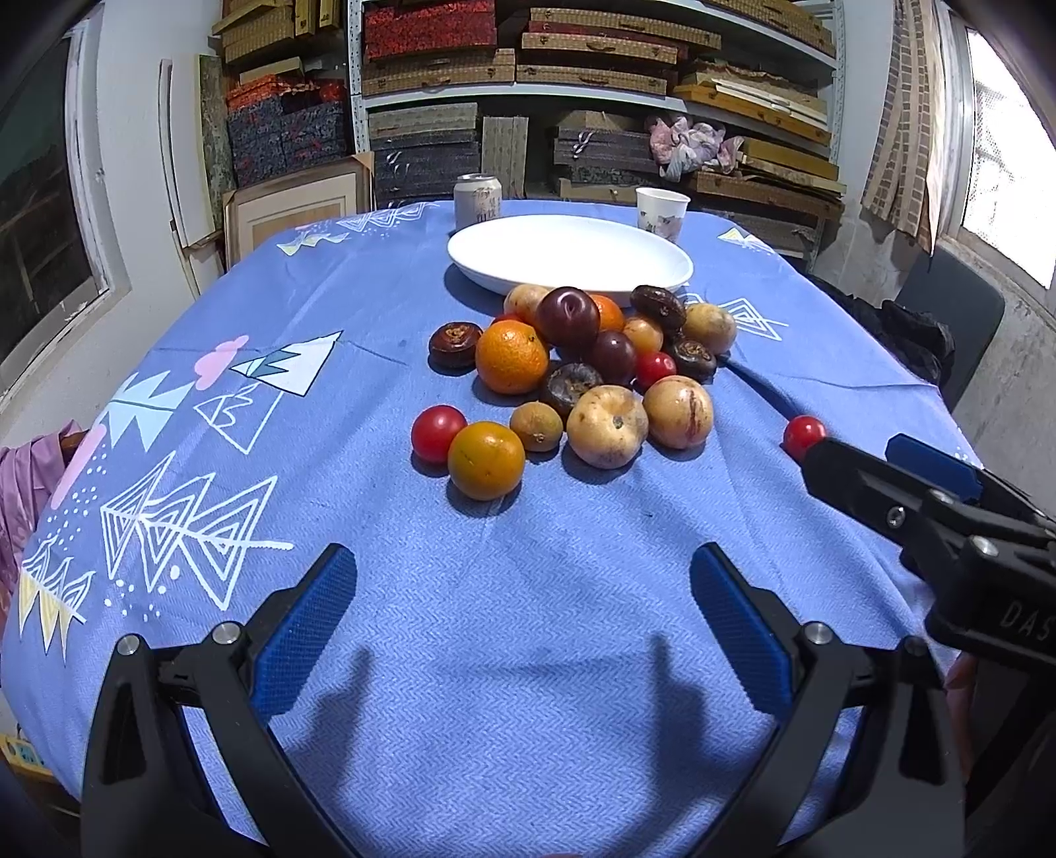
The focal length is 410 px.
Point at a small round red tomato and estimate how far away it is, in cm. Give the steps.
Location: (437, 424)
Opposite edges: (420, 459), (450, 406)
Size in pixels = sqrt((450 - 420)^2 + (459 - 406)^2) = 61 px
True size ≈ 3.2 cm
Distance from the camera = focal length * true size / size in pixels = 410 * 3.2 / 61 = 21.5 cm
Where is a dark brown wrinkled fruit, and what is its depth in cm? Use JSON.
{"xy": [654, 302], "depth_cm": 25.8}
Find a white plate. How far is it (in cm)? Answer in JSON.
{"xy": [592, 254], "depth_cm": 44.8}
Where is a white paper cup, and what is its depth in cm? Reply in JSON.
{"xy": [661, 210], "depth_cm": 43.4}
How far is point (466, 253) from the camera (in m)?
0.398
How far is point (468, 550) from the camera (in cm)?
17.9
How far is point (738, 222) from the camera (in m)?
1.228
